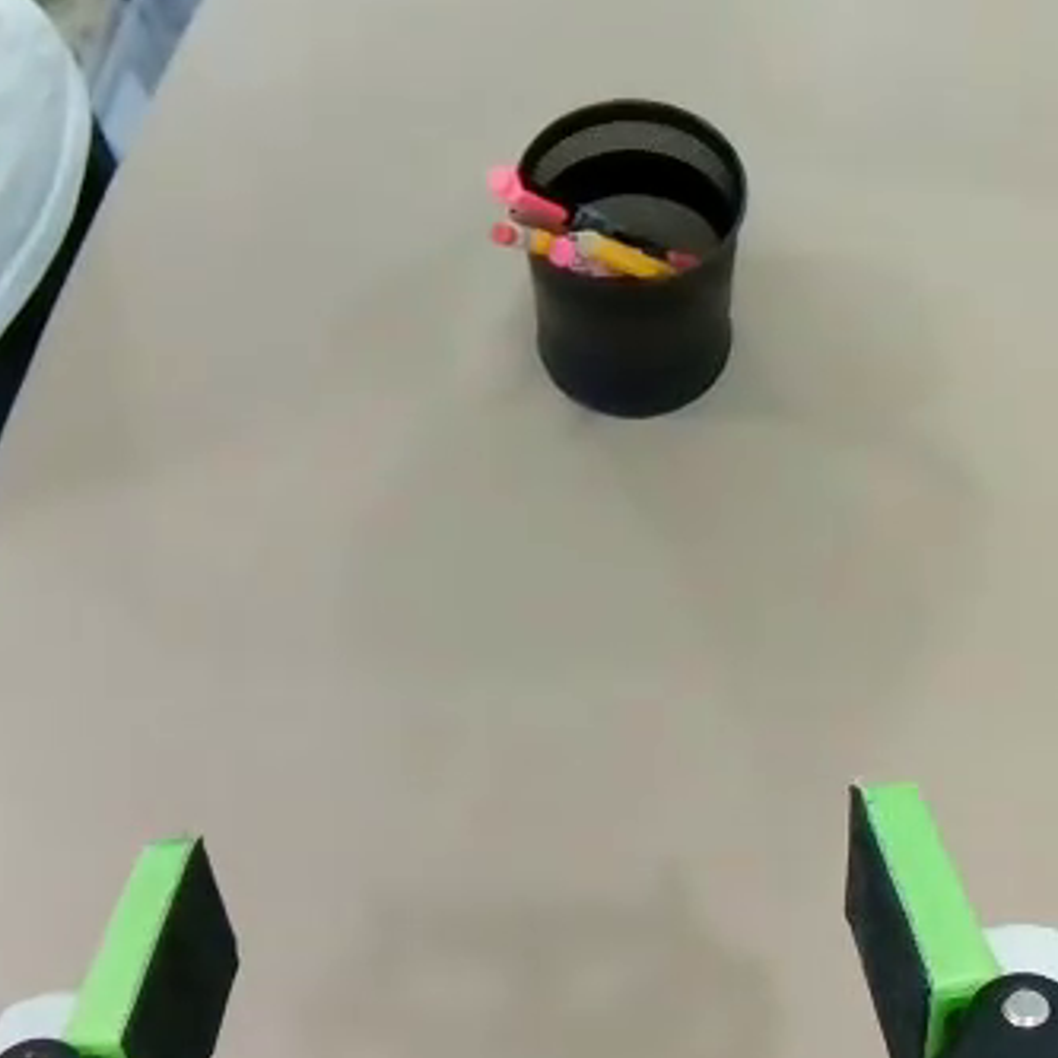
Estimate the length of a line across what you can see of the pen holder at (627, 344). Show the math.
Real size ≈ 12.4 cm
Edge pixels: (632, 103), (632, 414)
Size in the image = 414 − 103 = 311 px
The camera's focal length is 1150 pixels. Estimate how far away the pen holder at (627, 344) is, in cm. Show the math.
Depth = focal length × real size ÷ size in the image = 1150 × 12.4 ÷ 311 = 45.9 cm
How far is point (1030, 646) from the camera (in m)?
0.42
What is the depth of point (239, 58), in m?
0.58
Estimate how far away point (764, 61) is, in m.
0.54
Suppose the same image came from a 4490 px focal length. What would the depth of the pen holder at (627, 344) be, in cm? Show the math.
Depth = focal length × real size ÷ size in the image = 4490 × 12.4 ÷ 311 = 179.0 cm
